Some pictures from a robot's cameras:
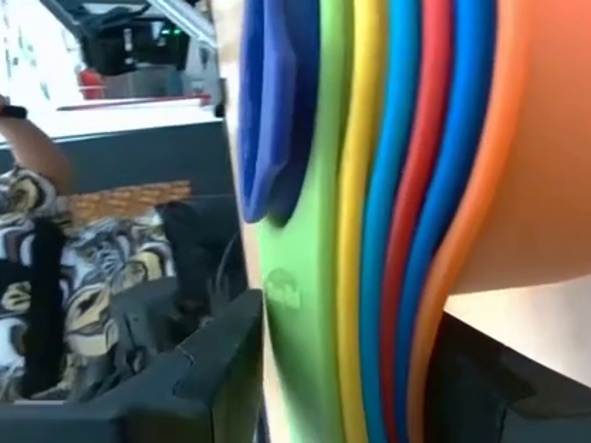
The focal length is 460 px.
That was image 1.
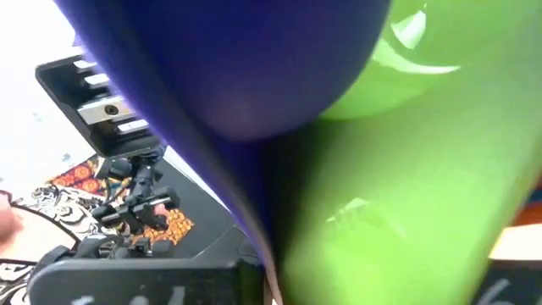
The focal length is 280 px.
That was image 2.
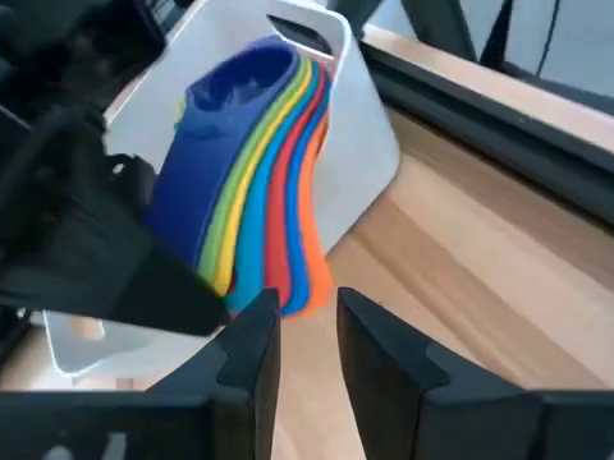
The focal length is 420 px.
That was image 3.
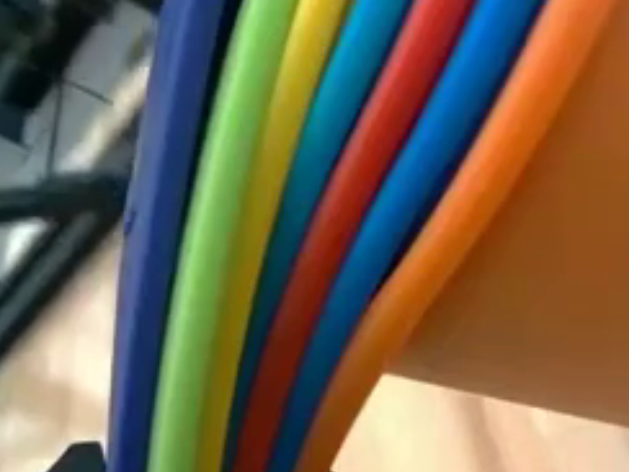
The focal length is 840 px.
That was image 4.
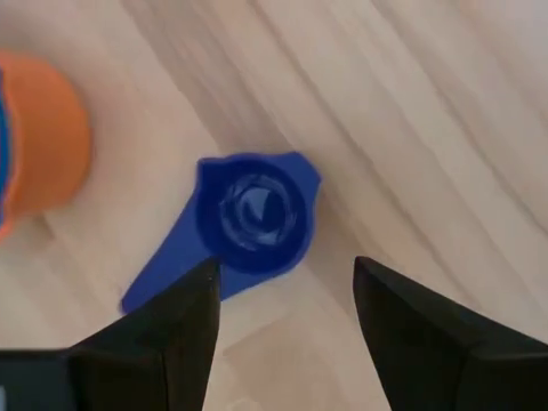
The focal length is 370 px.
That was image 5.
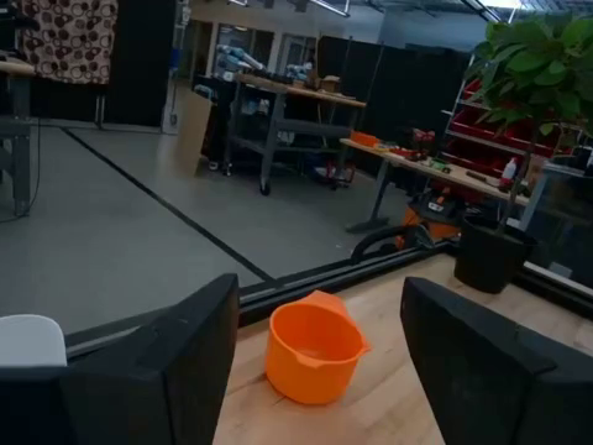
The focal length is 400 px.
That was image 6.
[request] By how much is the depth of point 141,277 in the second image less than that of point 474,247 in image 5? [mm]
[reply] 128 millimeters.
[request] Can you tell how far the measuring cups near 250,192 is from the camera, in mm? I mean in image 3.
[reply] 148 millimeters.
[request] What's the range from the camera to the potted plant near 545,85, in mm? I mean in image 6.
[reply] 534 millimeters.
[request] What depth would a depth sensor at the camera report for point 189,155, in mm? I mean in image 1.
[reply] 2527 millimeters.
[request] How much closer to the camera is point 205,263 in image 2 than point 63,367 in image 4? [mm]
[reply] 505 millimeters.
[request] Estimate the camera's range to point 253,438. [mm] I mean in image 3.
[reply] 62 millimeters.
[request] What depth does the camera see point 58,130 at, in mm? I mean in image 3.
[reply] 110 millimeters.
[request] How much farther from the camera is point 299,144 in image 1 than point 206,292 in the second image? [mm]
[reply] 38 millimeters.
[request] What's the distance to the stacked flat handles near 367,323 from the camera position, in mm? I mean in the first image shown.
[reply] 71 millimeters.
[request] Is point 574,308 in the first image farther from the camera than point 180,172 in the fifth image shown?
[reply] No.
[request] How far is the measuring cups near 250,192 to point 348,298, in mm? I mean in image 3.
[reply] 64 millimeters.
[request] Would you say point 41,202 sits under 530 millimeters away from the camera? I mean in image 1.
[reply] No.
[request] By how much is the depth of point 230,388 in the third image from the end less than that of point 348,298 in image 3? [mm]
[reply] 29 millimeters.
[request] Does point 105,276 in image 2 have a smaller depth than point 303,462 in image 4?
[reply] Yes.
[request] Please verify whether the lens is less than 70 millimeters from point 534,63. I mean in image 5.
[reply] No.
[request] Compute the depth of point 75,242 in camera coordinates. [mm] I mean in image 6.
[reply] 2211 millimeters.
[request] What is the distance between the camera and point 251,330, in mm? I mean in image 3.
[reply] 78 millimeters.
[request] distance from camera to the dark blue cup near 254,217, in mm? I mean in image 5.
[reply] 166 millimeters.
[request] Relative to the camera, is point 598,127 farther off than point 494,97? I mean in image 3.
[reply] No.
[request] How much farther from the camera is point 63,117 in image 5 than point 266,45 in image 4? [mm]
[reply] 99 millimeters.
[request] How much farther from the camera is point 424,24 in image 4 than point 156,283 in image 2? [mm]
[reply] 35 millimeters.
